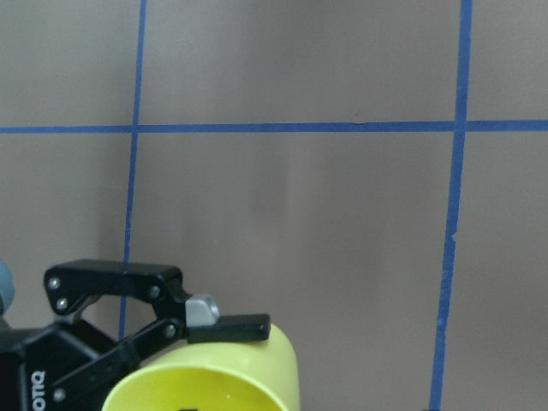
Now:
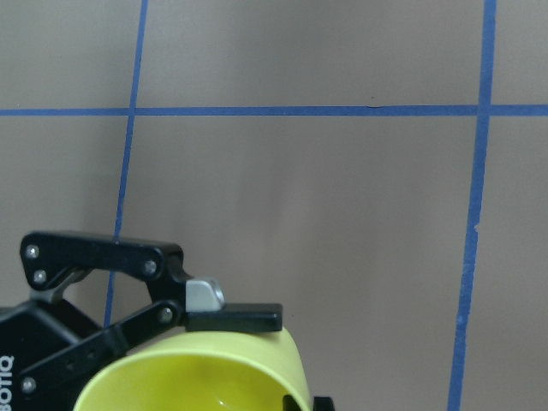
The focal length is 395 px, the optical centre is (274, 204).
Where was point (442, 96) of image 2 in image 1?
[421, 113]
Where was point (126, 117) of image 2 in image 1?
[130, 134]
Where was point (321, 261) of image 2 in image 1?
[313, 268]
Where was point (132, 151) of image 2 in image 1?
[137, 166]
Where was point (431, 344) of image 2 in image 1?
[415, 344]
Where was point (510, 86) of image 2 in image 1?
[484, 102]
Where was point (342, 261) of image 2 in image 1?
[332, 268]
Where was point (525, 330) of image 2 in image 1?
[499, 330]
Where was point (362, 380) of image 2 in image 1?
[353, 376]
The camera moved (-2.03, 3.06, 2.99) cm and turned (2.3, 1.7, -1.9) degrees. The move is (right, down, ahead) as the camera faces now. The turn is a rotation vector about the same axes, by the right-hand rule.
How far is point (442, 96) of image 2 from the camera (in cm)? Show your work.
Match in image 1: (421, 113)
Lens distortion: small
Corrected for the turn = (421, 113) rotated by (-2.3, -1.7, 1.9) degrees = (409, 135)
Shift in y = 135 - 96 = 39 px
Pixels from centre = 135 - 204 = -69 px
Depth = (focal length * move down - pixels from centre * move ahead) / shift = (395 * 3.06 - (-69) * 2.99) / 39 = (1208.7 - (-206.31)) / 39 = 1415.01 / 39 = 36.3 cm
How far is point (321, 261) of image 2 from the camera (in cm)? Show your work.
Match in image 1: (313, 268)
Lens distortion: small
Corrected for the turn = (313, 268) rotated by (-2.3, -1.7, 1.9) degrees = (299, 285)
Shift in y = 285 - 261 = 24 px
Pixels from centre = 285 - 204 = 81 px
Depth = (focal length * move down - pixels from centre * move ahead) / shift = (395 * 3.06 - 81 * 2.99) / 24 = (1208.7 - 242.19) / 24 = 966.51 / 24 = 40.3 cm
